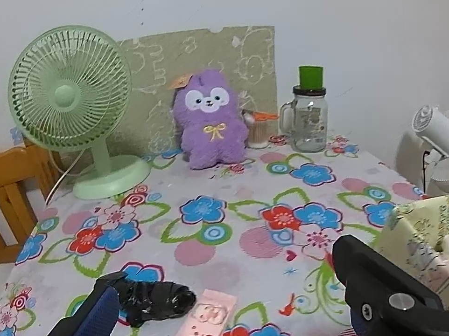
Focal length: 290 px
Question: Suppose the purple plush toy and the green desk fan swapped spots. In the image, which side of the green desk fan would the purple plush toy then be on: left or right?
Answer: left

Question: If this photo were printed on clear film and viewed from the front, would the purple plush toy be on the right or left of the green desk fan?
Answer: right

Question: Of the pink packet seen at <205, 328> or the green cap seen at <311, 77>, which would a left-moving sweep hit last?
Answer: the pink packet

Question: In a re-render with exponential distance fog, which would show stronger contrast, the purple plush toy or the pink packet seen at <205, 328>?
Answer: the pink packet

Question: Which of the green desk fan or the pink packet seen at <205, 328> would a wiper moving downward from the image's top border reach sooner?
Answer: the green desk fan

Question: Suppose the pink packet seen at <205, 328> and the purple plush toy traded containers that were each made to measure. Which would end up not fitting, the purple plush toy or the pink packet seen at <205, 328>?
Answer: the purple plush toy

